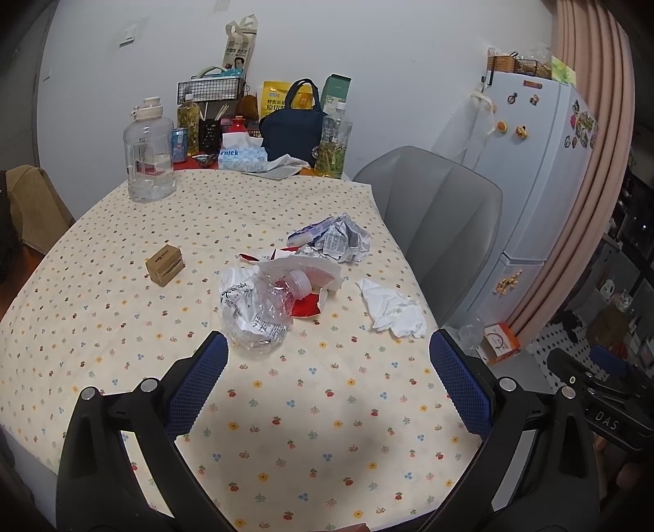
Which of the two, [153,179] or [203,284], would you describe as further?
[153,179]

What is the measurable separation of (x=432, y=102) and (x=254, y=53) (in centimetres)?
84.3

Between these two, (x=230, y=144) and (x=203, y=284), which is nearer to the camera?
(x=203, y=284)

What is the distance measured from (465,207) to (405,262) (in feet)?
1.048

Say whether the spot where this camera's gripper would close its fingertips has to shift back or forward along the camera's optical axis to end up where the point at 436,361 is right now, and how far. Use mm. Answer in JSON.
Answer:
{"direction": "back", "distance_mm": 30}

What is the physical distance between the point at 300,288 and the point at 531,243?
1.142 metres

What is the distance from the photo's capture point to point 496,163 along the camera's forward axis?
35.95 inches

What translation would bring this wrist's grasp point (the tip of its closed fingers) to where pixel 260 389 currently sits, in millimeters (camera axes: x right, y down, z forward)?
(-59, 79, 68)

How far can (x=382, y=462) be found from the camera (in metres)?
0.159

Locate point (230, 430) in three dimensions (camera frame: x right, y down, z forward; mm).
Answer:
(-79, 138, 161)

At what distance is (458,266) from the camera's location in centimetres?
56.5

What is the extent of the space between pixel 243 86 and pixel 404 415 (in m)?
1.119

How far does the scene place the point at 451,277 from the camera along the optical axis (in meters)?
0.578

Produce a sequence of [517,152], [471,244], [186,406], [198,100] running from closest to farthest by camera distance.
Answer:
[186,406], [471,244], [198,100], [517,152]

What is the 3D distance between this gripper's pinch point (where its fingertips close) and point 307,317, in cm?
15.4

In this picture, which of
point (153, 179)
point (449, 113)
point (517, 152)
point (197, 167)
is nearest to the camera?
point (153, 179)

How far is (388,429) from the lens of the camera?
0.185 meters

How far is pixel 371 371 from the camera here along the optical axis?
23.6cm

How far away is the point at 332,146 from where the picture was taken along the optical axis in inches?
25.97

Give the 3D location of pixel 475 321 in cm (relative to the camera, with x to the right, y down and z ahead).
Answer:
(64.6, 25.8, 93.0)

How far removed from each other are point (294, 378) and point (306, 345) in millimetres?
42

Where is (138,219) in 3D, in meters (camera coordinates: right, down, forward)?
(-0.359, -0.082, 0.376)

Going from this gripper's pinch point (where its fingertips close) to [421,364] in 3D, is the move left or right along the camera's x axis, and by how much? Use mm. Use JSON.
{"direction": "right", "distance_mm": 106}

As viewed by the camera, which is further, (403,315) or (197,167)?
(197,167)

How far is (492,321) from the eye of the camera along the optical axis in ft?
3.908

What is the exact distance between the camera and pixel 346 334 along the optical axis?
27.0cm

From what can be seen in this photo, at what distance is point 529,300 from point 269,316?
5.000 ft
